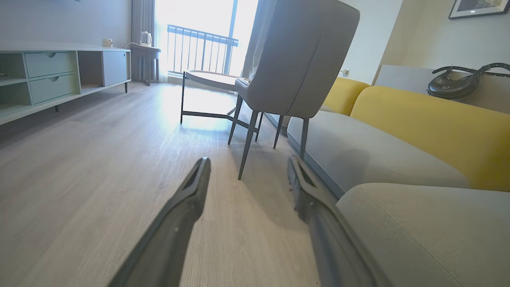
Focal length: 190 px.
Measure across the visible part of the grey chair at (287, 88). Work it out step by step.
Physical span ≈ 40.6 cm
Edge pixels: (254, 74), (322, 103)
Span in pixels = √((322 − 254)² + (103 − 74)²) = 74 px
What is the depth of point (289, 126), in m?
1.83
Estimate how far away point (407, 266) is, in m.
0.43
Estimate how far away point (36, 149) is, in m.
1.06
